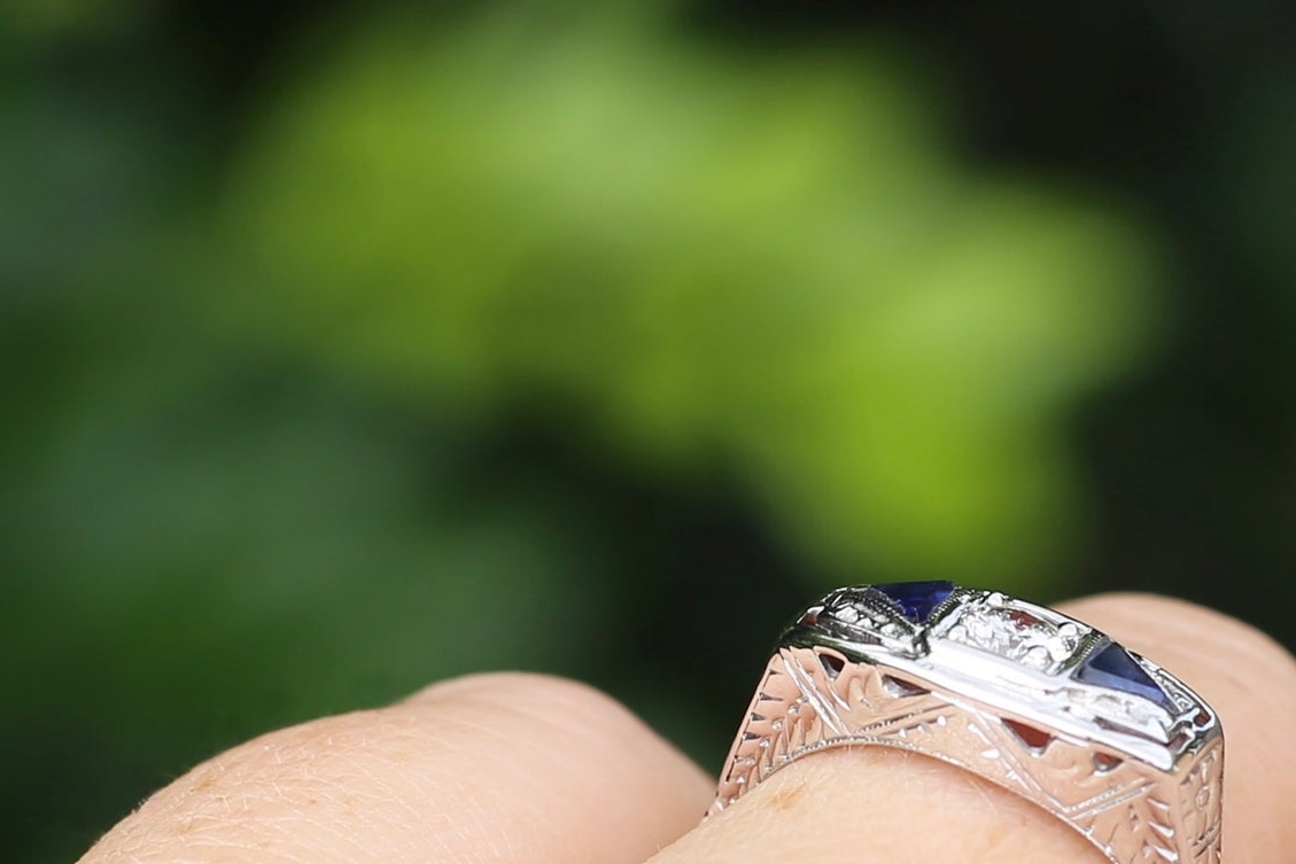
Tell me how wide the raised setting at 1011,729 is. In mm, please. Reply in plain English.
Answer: The raised setting at 1011,729 has a width of 7 millimeters.
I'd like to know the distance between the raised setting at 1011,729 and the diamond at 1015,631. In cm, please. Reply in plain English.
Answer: The distance separating the raised setting at 1011,729 and the diamond at 1015,631 is roughly 0.4 centimeters.
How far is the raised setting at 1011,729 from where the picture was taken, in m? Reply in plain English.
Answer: Relative to the camera, the raised setting at 1011,729 sits at a depth of 0.110 meters.
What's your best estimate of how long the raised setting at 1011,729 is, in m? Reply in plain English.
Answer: Based on the photo, the length of the raised setting at 1011,729 is estimated at 0.017 meters.
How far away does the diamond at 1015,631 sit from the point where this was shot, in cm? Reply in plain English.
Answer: The depth of the diamond at 1015,631 is 11.1 centimeters.
